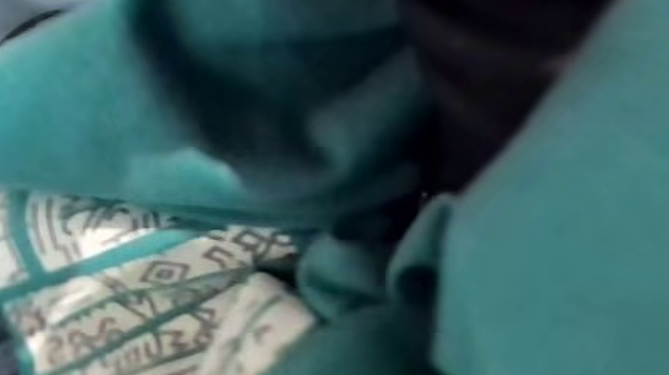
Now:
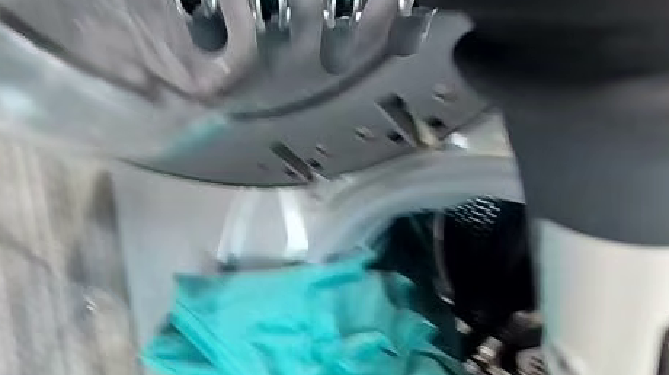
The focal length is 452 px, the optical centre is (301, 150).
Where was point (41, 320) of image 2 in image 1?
out of view
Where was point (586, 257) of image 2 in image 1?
moved
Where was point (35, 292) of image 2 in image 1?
out of view
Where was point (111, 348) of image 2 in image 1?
out of view
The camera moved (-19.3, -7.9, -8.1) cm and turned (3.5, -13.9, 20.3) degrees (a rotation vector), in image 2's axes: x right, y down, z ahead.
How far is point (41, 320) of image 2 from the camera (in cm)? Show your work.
Same point in image 1: out of view, so can't triangulate
Depth ≈ 47.9 cm
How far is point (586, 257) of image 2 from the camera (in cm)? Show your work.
Same point in image 1: it moved, so can't triangulate
Depth ≈ 7.5 cm
